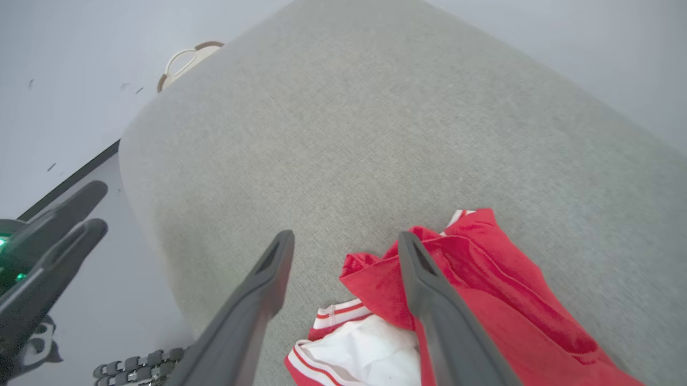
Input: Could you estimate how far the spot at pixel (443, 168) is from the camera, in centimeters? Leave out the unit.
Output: 26
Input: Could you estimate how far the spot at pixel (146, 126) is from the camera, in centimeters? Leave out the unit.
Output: 38
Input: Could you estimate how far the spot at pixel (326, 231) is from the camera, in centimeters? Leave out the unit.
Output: 26
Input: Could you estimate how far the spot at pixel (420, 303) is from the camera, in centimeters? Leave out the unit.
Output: 8
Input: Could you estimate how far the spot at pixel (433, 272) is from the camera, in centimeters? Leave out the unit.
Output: 8
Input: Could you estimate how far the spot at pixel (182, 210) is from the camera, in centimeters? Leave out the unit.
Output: 32
